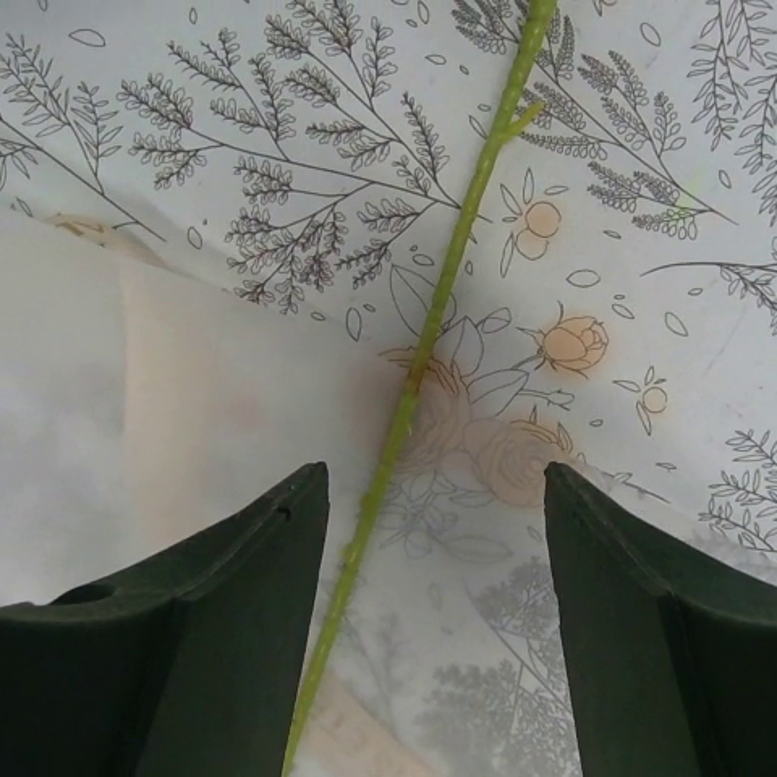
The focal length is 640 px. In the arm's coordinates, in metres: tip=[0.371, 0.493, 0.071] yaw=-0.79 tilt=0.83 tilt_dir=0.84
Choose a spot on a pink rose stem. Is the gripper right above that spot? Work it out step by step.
Pink rose stem: at (507, 125)
Going straight down, the gripper lands at: (448, 451)
Offset right in the image ≈ 0.017 m
Offset up in the image ≈ 0.098 m
Image right, in the arm's axes = (cos(yaw), sin(yaw)) = (cos(-0.79), sin(-0.79)) = (0.704, -0.710)
Image up, in the arm's axes = (-sin(yaw), cos(yaw)) = (0.710, 0.704)
Move = offset right · image right + offset up · image up = 0.017 · (0.704, -0.710) + 0.098 · (0.710, 0.704) = (0.082, 0.057) m
New position = tip + move = (0.371, 0.493) + (0.082, 0.057) = (0.453, 0.550) m
Distance to move = √(0.082² + 0.057²) = 0.100 m
Lined up (within 0.02 m)? 0.100 ≥ 0.02, so no
